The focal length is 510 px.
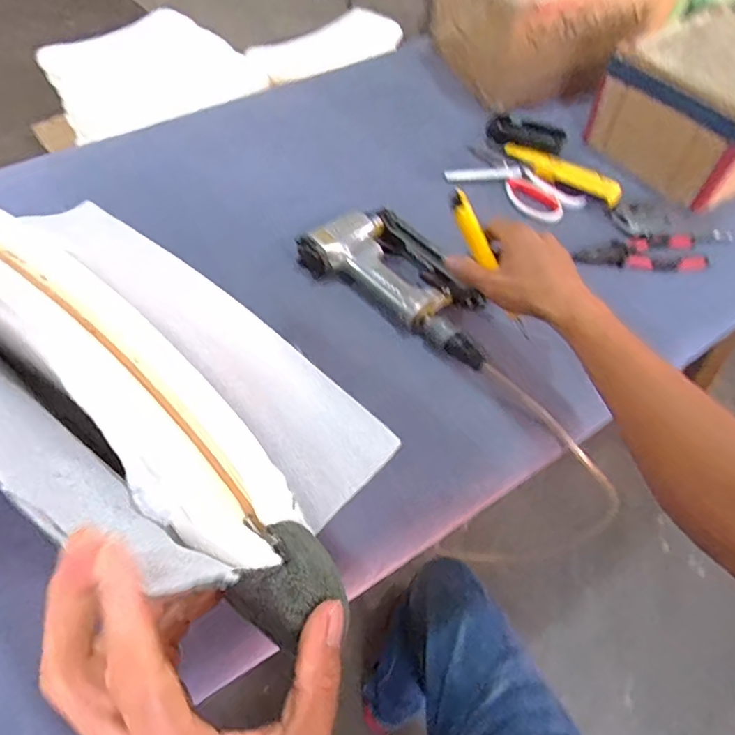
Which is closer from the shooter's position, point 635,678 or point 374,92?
point 374,92

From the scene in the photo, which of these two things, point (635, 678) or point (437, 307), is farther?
point (635, 678)

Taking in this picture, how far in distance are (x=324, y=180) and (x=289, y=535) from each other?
1.836 ft

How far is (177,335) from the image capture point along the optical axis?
34.9 cm

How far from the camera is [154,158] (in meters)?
0.719

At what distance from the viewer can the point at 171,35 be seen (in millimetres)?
1538

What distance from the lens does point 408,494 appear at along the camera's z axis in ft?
1.531

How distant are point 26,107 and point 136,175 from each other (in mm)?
2001

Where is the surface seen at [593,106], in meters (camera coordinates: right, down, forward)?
(0.326, -0.377, 0.741)

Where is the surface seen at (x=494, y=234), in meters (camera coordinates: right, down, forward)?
(0.123, -0.129, 0.498)

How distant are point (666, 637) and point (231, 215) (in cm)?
115.0

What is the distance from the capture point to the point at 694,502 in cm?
37.1

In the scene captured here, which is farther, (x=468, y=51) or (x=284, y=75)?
(x=284, y=75)

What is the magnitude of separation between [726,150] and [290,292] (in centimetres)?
55.1

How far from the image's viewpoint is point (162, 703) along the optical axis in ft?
0.584

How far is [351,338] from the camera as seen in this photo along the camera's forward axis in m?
0.550

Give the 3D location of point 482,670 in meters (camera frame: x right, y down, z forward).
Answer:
(0.131, 0.343, 0.580)

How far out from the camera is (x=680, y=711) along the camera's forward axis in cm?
99.6

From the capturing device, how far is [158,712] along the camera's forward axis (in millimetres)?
177

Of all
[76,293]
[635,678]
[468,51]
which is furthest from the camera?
[635,678]

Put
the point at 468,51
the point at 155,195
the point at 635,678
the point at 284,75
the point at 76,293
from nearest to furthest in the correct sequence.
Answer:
the point at 76,293
the point at 155,195
the point at 468,51
the point at 635,678
the point at 284,75

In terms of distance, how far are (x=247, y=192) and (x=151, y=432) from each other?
0.494 m

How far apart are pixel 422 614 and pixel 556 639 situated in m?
0.582
